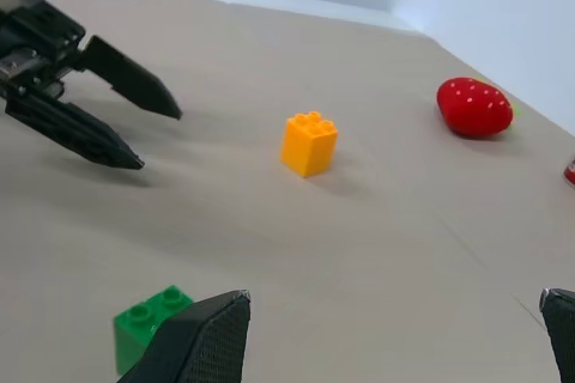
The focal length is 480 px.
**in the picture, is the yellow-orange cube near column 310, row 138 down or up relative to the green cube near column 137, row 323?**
up

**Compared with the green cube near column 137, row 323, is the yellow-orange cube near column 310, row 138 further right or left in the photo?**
right

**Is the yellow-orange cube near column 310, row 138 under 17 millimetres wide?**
no

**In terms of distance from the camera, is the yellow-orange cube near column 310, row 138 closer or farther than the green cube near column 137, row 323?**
farther

